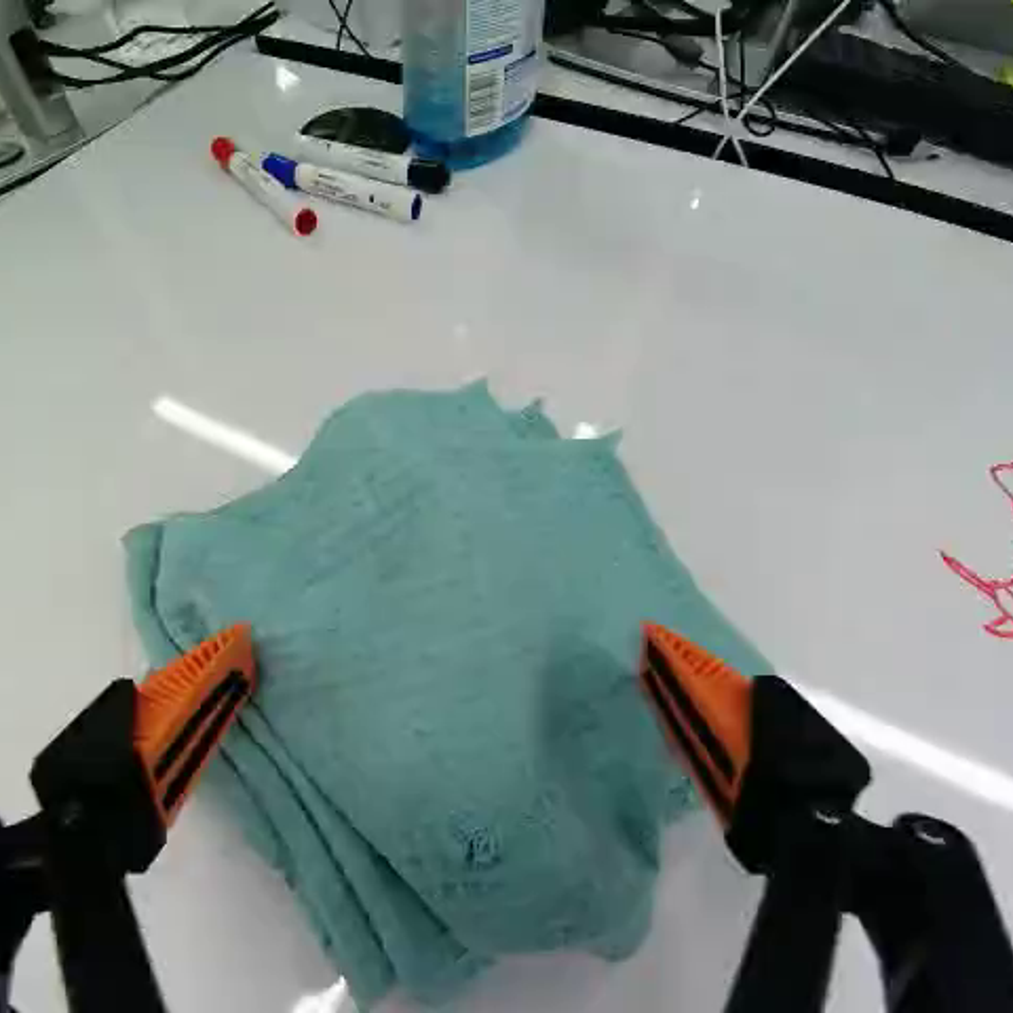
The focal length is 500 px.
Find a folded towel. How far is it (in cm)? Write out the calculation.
Location: (465, 613)
Endpoints: (304, 451), (632, 950)
Apparent size = sqrt((632 - 304)^2 + (950 - 451)^2) = 597 px
True size: about 19.9 cm
Depth = focal length * true size / apparent size = 500 * 19.9 / 597 = 16.7 cm
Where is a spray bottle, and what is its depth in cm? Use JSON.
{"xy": [469, 74], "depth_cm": 32.4}
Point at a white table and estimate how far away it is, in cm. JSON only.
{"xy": [798, 399], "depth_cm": 27.0}
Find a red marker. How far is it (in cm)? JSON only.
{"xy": [266, 186], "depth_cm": 34.3}
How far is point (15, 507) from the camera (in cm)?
22.9
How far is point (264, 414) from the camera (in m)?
0.261
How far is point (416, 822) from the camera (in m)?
0.137
